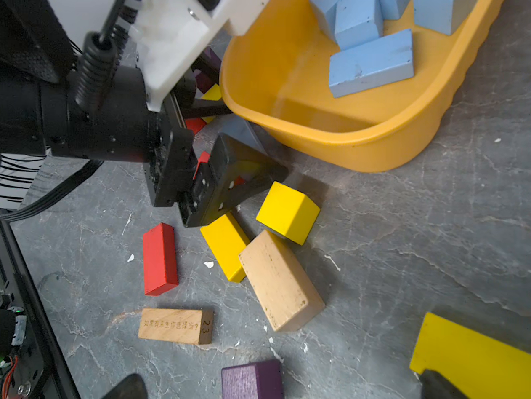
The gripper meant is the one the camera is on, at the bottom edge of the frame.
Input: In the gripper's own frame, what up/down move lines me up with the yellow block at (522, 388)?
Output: Down 30 mm.
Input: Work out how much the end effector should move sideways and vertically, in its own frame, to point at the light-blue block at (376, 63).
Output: Right 67 mm, up 94 mm.
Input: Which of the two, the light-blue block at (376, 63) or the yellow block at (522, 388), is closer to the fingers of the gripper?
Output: The yellow block.
